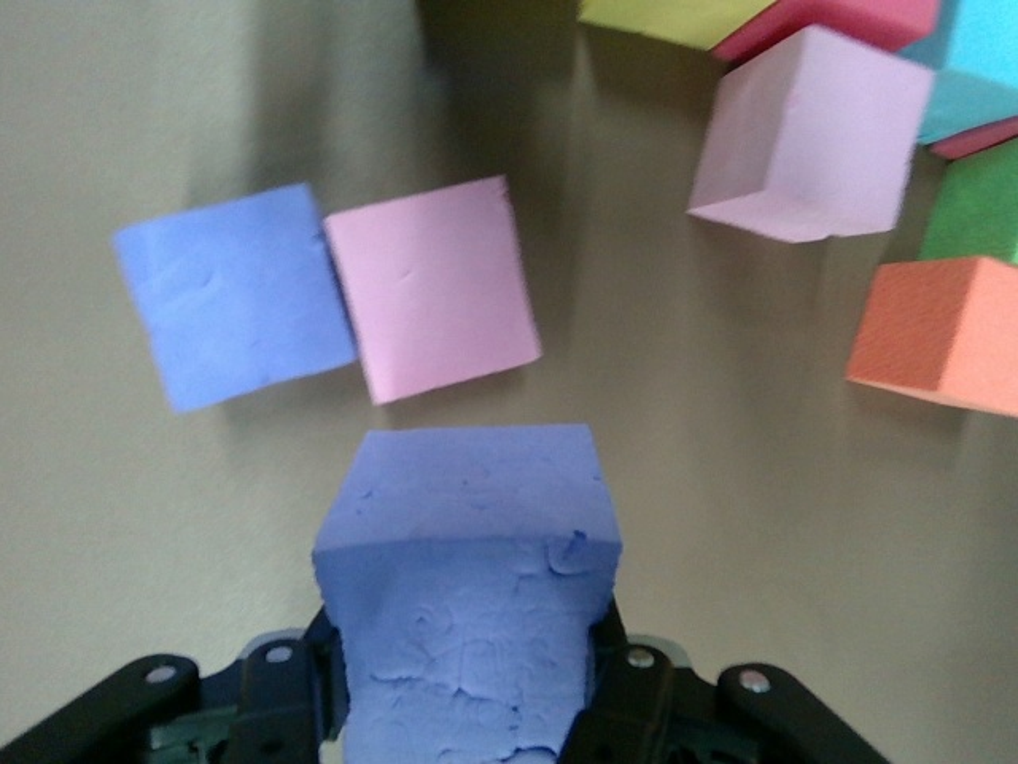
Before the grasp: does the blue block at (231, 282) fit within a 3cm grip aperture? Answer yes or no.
No.

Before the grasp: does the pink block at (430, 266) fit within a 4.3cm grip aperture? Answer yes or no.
No.

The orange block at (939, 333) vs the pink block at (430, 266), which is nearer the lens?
The pink block.

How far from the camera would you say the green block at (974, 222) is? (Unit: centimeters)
28.4cm.

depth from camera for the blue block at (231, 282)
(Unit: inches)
7.6in.

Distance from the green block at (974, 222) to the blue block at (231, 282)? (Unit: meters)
0.319m.

